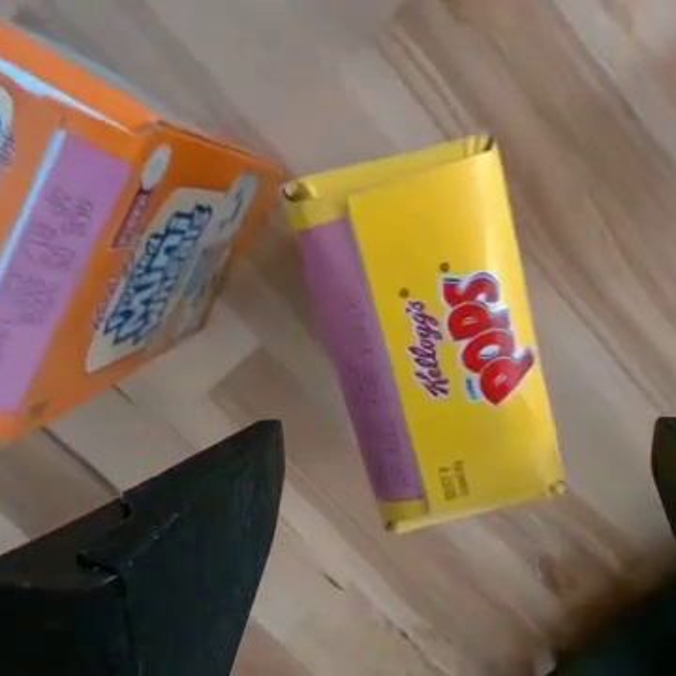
**Question:** Does reaching the orange box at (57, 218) mean moving the hand left or right?
**Answer:** left

**Question:** Estimate the camera's range to the orange box. Give it in cm.
**Answer:** ~10.7 centimetres

**Question:** How far vertically does the orange box sit from the gripper's forward line, in the gripper's own frame? Give it in cm.
**Answer:** up: 3.8 centimetres

